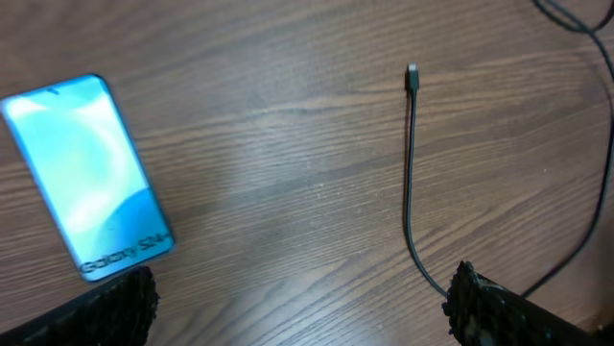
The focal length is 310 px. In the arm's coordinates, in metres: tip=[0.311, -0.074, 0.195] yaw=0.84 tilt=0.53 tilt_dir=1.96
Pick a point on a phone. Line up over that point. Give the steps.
Phone: pixel (62, 118)
Going straight down, the gripper lands at: (252, 212)
Gap right in the image ~ -0.149 m
Gap up in the image ~ 0.076 m
Image right, in the arm's axes = (cos(yaw), sin(yaw)) = (cos(0.84), sin(0.84)) = (0.667, 0.745)
Image up, in the arm's axes = (-sin(yaw), cos(yaw)) = (-0.745, 0.667)
Move = gap right * image right + gap up * image up = -0.149 * (0.667, 0.745) + 0.076 * (-0.745, 0.667) = (-0.156, -0.060) m
Goal = tip + move = (0.311, -0.074) + (-0.156, -0.060) = (0.155, -0.134) m
Distance to move = sqrt((-0.156)**2 + (-0.060)**2) = 0.167 m
Lined up before the move (within 0.02 m)? 0.167 >= 0.02, so no
